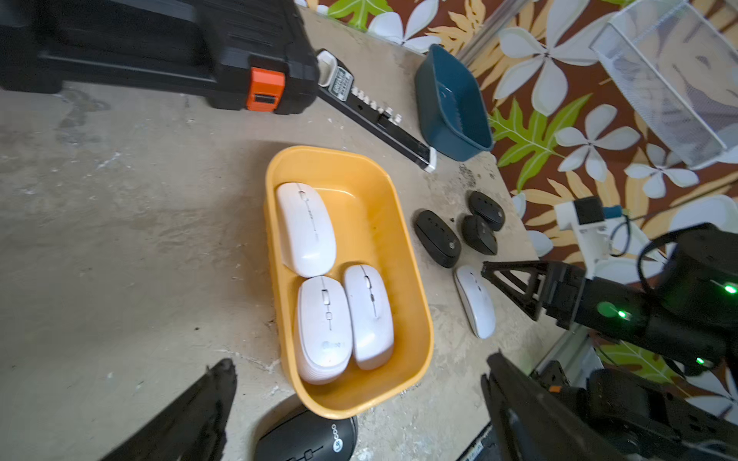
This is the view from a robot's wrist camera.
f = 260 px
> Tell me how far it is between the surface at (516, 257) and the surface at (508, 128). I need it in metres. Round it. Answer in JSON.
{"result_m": 0.36}
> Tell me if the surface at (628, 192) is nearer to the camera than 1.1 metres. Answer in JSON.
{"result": true}
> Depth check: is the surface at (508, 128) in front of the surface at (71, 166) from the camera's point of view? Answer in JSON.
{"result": false}
